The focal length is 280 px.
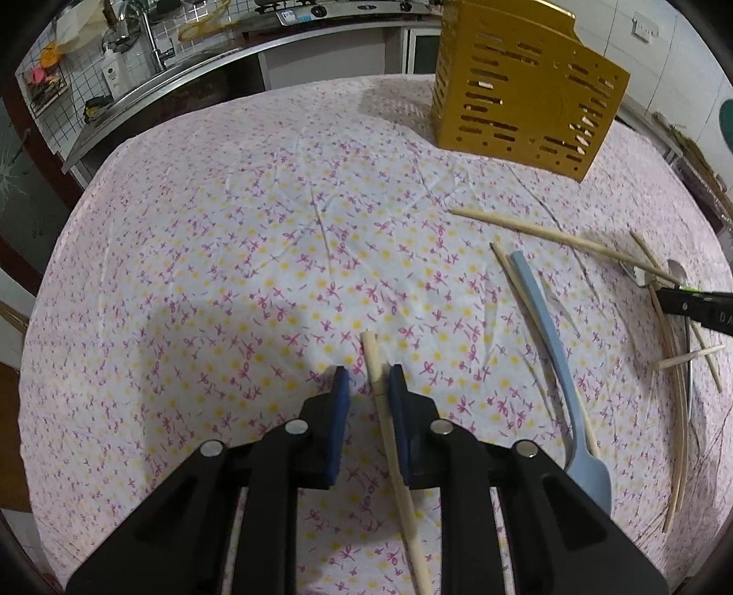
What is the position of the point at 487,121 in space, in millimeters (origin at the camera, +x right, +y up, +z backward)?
(95, 142, -176)

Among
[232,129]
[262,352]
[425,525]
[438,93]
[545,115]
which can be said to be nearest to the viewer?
[425,525]

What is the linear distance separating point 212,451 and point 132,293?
14.8 centimetres

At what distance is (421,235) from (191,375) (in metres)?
0.149

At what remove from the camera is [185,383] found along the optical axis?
0.390ft

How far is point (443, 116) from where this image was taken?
0.181 meters

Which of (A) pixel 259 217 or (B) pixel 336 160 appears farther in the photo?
(B) pixel 336 160

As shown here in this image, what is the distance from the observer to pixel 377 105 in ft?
0.777

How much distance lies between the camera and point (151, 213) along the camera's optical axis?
0.574ft

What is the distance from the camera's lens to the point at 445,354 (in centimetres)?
12.9

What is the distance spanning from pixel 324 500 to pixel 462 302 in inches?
4.60

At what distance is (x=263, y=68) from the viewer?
1.877ft

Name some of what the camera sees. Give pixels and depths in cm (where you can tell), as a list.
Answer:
- wooden chopstick (380, 394): 12.0 cm
- blue spatula (590, 474)
- sink (200, 59)

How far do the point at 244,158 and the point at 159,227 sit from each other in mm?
90

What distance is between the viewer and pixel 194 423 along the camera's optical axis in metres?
0.111

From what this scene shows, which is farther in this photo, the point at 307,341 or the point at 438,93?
the point at 438,93

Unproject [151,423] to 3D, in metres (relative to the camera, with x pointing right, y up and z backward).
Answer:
(-0.115, -0.066, -0.108)

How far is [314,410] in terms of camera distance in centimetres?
8.9
